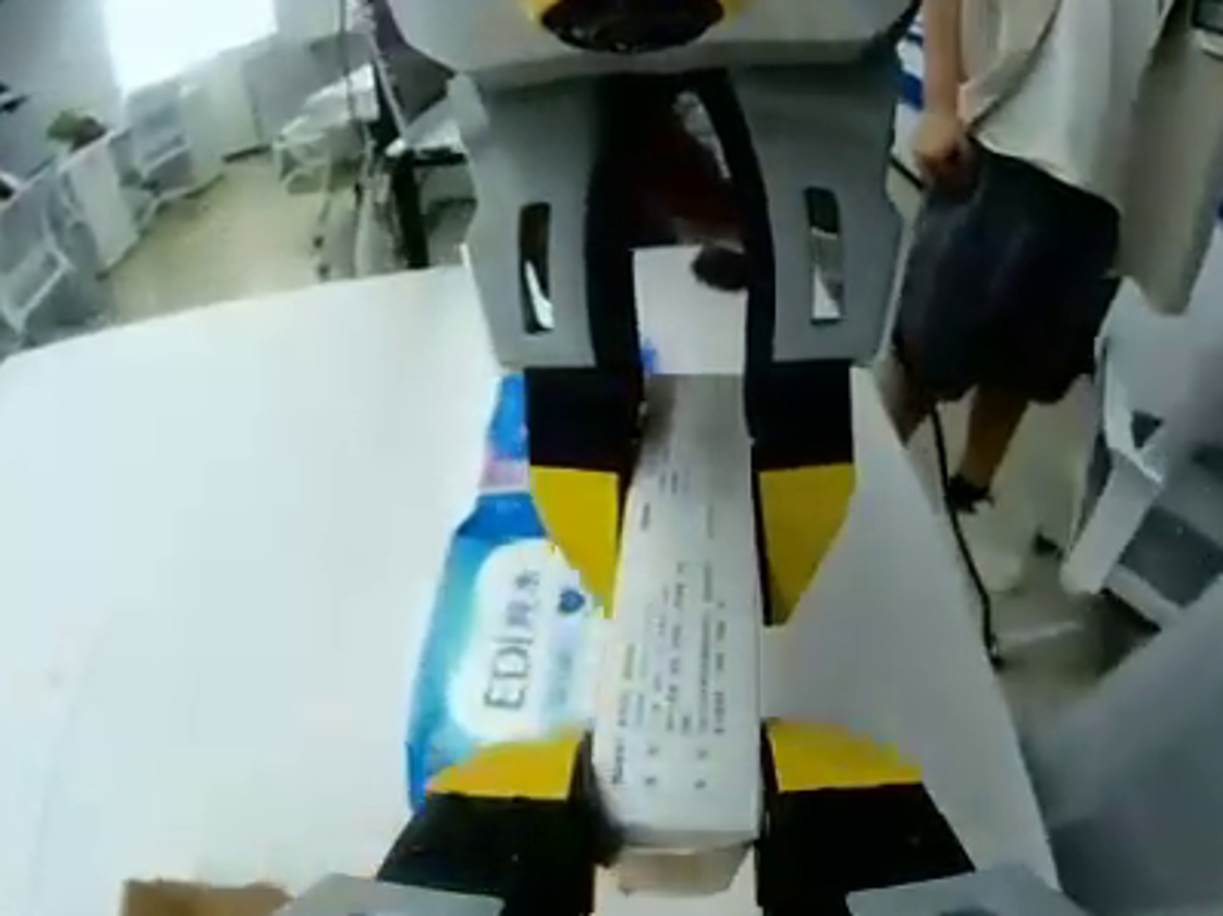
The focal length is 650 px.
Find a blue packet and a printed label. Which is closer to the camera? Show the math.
Blue packet: at (498, 635), depth ≈ 28.2 cm
Printed label: at (685, 635), depth ≈ 11.8 cm
Compare the depths: 11.8 < 28.2
Closer to the camera: printed label
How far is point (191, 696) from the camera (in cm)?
27.7
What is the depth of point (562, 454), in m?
0.137
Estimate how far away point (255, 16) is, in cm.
300.9
